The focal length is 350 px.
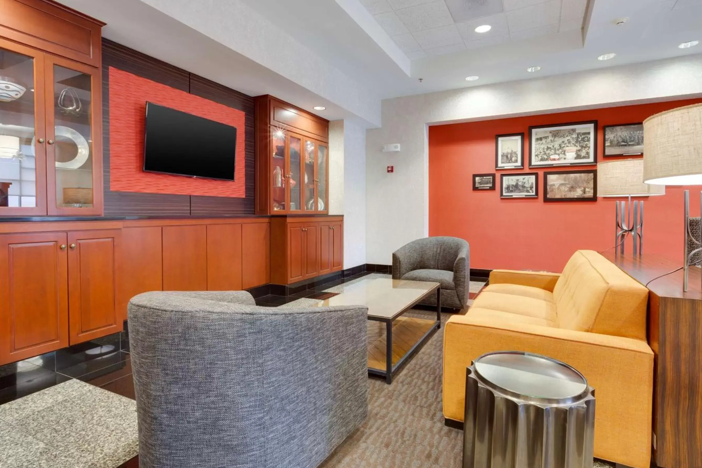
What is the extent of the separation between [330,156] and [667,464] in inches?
209

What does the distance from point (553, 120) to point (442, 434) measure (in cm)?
522

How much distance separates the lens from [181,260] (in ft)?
11.9

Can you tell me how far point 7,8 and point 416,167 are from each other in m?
5.04

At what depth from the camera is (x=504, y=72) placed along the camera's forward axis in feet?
16.0

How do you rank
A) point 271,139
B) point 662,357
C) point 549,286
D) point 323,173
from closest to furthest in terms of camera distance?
point 662,357
point 549,286
point 271,139
point 323,173

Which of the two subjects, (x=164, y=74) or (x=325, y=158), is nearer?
(x=164, y=74)

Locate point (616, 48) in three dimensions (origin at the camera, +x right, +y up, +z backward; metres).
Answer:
(3.25, 2.27, -4.10)

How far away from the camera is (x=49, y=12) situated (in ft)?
8.09

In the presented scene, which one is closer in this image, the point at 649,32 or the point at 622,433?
the point at 622,433

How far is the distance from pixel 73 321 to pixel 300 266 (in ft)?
8.85

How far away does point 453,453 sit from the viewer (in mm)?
1637

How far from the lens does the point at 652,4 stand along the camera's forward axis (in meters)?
3.20

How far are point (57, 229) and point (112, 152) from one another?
1047 mm

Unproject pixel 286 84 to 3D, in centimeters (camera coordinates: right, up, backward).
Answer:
(-76, 179, -413)

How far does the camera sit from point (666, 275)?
1760 millimetres

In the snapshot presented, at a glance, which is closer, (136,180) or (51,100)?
(51,100)

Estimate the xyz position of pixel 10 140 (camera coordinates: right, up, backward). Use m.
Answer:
(-2.23, 0.61, -2.35)

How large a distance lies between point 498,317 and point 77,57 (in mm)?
3483

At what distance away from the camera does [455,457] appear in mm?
1610

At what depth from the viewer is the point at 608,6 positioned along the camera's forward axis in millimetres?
3260

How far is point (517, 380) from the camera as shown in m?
1.21

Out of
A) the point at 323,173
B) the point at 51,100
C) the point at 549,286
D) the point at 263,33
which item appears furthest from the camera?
the point at 323,173
